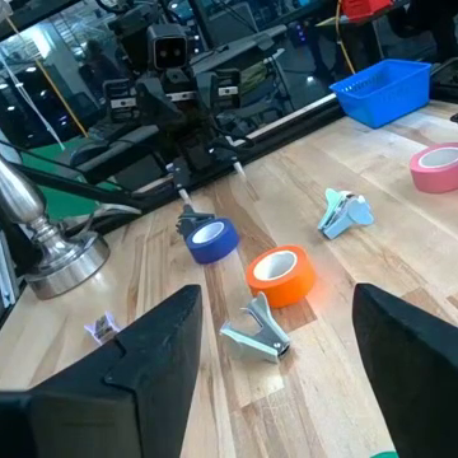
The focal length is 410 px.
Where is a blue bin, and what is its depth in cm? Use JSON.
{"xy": [384, 90], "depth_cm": 59.7}
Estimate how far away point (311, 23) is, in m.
3.467
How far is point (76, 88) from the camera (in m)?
3.313
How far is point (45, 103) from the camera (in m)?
3.353
